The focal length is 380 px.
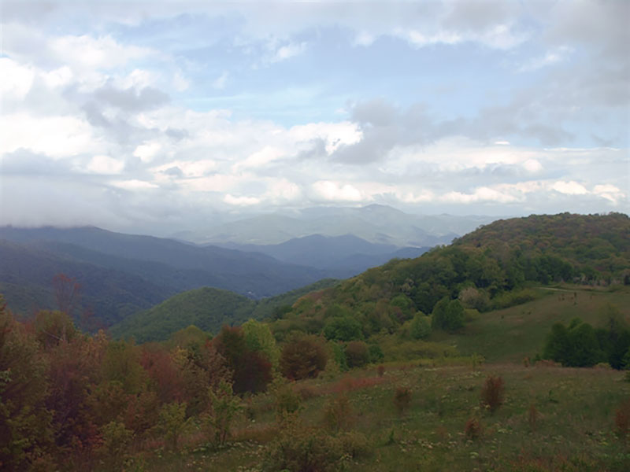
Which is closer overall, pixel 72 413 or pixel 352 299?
pixel 72 413

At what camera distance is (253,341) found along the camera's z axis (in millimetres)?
34812

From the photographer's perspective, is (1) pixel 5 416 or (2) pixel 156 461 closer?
(1) pixel 5 416

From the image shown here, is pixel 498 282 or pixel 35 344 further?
pixel 498 282

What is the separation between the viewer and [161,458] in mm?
10195

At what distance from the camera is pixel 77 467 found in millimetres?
9500

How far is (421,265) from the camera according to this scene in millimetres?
71000

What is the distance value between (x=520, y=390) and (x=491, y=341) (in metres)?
28.8

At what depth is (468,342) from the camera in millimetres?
42594

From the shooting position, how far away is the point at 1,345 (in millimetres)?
9023

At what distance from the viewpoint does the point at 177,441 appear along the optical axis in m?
11.6

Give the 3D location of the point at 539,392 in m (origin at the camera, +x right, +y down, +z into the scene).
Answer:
(8.47, 5.91, 14.34)

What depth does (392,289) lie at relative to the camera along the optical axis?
70.6 metres

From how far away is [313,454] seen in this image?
298 inches

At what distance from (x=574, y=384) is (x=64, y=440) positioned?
18.2 m

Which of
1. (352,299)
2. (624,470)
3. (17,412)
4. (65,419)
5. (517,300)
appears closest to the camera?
(624,470)

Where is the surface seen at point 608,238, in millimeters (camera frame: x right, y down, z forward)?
(58046, 545, 75062)

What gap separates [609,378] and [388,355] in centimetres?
2456

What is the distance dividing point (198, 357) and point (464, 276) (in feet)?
173

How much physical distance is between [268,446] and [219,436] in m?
2.58

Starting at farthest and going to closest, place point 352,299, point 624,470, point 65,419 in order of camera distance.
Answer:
point 352,299 → point 65,419 → point 624,470

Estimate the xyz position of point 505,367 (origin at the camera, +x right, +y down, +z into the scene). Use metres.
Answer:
(11.37, 7.88, 22.67)

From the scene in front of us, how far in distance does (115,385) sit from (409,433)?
28.6 ft
